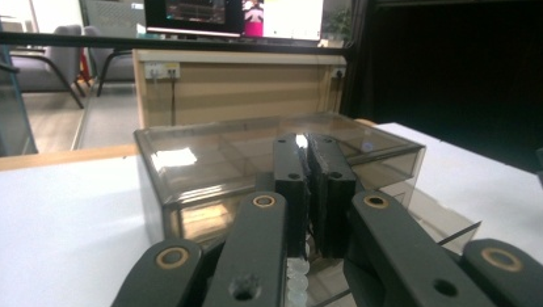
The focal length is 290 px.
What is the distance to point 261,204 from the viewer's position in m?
0.074

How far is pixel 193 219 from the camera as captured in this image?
166mm

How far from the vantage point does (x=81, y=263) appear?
0.803ft

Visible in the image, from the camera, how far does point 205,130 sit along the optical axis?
11.16 inches

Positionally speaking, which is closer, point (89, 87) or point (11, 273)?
point (11, 273)

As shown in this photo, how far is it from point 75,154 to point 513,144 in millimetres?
1426

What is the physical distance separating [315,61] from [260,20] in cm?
49.5

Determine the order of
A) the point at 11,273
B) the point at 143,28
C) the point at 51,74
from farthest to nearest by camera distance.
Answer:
1. the point at 51,74
2. the point at 143,28
3. the point at 11,273

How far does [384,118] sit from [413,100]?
21.5 centimetres

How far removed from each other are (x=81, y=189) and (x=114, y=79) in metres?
4.180

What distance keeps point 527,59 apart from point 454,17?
36.2 cm

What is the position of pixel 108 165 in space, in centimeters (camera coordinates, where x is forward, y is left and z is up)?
(40.9, 23.5, -1.8)

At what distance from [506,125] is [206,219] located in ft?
4.481

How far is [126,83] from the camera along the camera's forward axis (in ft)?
13.522

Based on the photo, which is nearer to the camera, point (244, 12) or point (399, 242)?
point (399, 242)

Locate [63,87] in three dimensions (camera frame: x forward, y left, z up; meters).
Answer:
(3.308, 2.425, 0.773)

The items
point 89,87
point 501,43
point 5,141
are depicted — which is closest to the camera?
point 501,43

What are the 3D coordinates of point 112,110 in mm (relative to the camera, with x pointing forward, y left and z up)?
(2965, 1662, 445)

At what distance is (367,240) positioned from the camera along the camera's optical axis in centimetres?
6.4

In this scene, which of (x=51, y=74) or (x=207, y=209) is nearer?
(x=207, y=209)

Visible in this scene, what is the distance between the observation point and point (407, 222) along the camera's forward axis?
65mm

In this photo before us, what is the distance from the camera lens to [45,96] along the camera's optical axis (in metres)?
3.358

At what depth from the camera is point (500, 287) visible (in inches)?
1.96
